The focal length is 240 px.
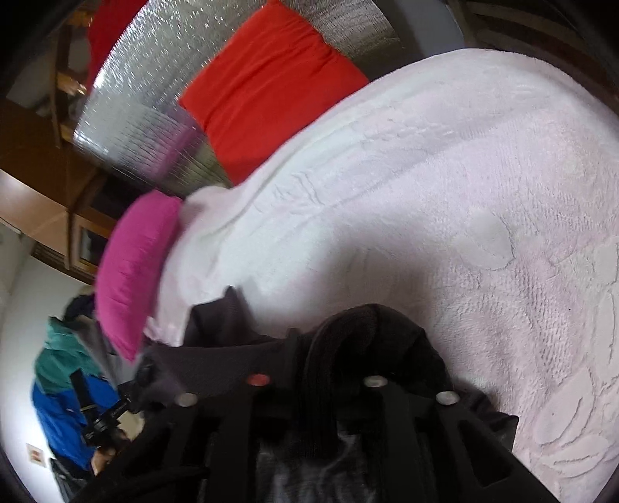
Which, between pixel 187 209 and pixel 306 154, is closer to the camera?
pixel 306 154

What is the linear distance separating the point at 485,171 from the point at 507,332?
12.5cm

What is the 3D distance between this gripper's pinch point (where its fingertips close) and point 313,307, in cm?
8.5

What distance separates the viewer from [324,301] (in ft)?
0.682

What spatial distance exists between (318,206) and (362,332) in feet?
0.582

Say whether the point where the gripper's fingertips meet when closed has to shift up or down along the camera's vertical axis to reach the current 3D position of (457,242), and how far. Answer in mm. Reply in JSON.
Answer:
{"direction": "up", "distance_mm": 57}

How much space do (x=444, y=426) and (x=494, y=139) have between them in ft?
0.727

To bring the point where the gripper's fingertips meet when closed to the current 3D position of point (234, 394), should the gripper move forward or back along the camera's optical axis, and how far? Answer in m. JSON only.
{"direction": "back", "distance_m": 0.051}

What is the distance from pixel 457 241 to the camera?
0.148 m

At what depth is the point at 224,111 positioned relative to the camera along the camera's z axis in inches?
17.54

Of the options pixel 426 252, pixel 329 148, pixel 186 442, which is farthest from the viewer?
pixel 329 148

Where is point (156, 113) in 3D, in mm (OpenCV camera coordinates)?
(-491, -492, 495)

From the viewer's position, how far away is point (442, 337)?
13.4cm

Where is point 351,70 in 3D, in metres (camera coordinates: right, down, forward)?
(0.076, -0.411, 0.352)

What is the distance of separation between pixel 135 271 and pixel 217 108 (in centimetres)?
42.9

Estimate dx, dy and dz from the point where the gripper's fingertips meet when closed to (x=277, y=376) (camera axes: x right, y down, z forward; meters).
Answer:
(-0.017, 0.009, -0.035)

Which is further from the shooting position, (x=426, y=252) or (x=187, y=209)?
(x=187, y=209)

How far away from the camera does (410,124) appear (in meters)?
0.218

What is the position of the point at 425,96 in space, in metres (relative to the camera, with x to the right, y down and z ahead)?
(0.142, -0.223, 0.217)

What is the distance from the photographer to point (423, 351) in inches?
4.76

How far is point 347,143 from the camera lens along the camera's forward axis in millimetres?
273

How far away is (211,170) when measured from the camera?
0.756 metres

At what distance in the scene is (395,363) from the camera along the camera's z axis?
0.405 ft

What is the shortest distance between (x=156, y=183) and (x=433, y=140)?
0.925 metres

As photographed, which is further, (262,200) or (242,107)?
(242,107)

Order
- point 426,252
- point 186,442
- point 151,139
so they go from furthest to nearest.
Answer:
point 151,139 → point 426,252 → point 186,442

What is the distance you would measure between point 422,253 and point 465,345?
7.5 cm
